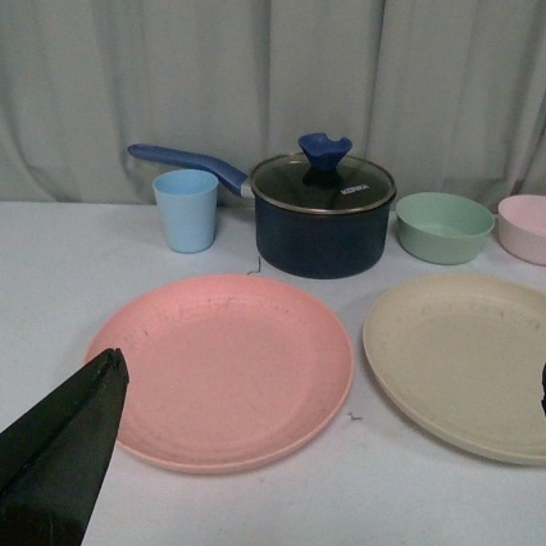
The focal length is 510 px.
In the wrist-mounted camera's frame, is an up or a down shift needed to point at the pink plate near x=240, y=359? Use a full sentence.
In the camera picture, the jaws need to travel toward the pink plate near x=240, y=359 by going down.
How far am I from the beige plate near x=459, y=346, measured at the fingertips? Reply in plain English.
Straight-line range from the fingertips to the beige plate near x=459, y=346: 16.4 inches.
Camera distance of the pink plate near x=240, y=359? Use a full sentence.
From where the picture was taken, the pink plate near x=240, y=359 is about 18.2 inches away.
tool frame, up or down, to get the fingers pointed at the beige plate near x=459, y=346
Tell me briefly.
It's down.
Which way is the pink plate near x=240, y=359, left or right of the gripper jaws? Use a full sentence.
In this image, the pink plate near x=240, y=359 sits on the gripper's left.
